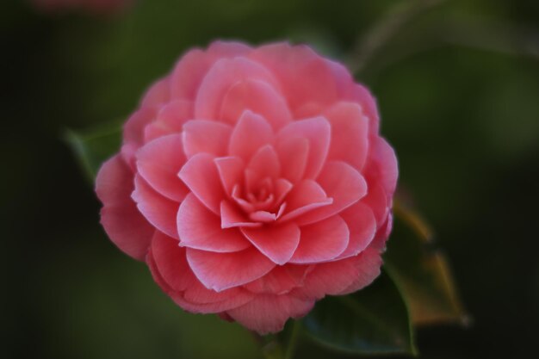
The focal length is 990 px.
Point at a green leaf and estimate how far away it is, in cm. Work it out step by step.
Position in the image: (422, 271)
Edge pixels: (394, 206), (444, 322)
Span in pixels = √((444 - 394)² + (322 - 206)²) = 126 px
Actual span ≈ 4.0 cm
Distance = focal length × actual span / span in pixels = 990 × 4.0 / 126 = 31.4 cm
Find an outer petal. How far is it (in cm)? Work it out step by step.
Position in the image: (121, 209)
Edge pixels: (107, 161), (139, 259)
Span in pixels = √((139 - 107)² + (259 - 161)²) = 103 px
Actual span ≈ 2.9 cm
Distance = focal length × actual span / span in pixels = 990 × 2.9 / 103 = 27.9 cm
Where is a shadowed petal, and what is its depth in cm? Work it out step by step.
Position in the image: (206, 229)
Edge pixels: (178, 212), (240, 250)
Span in pixels = √((240 - 178)² + (250 - 212)²) = 73 px
Actual span ≈ 2.0 cm
Distance = focal length × actual span / span in pixels = 990 × 2.0 / 73 = 27.1 cm
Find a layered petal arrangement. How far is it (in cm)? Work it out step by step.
Position in the image: (251, 183)
Edge pixels: (96, 191), (396, 173)
Span in pixels = √((396 - 96)² + (191 - 173)²) = 301 px
Actual span ≈ 8.3 cm
Distance = focal length × actual span / span in pixels = 990 × 8.3 / 301 = 27.3 cm
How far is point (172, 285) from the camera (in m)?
0.261
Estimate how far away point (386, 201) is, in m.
0.263
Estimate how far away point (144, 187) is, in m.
0.269
